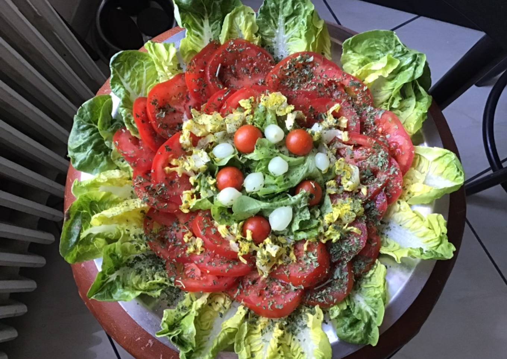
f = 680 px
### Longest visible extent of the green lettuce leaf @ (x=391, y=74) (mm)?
117 millimeters.

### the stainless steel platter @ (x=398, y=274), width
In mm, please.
366 millimeters.

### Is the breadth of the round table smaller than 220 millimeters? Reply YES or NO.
NO.

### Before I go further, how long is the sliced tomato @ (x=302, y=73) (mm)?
80 millimeters.

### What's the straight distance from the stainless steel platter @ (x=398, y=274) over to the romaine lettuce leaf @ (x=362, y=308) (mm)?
52 millimeters.

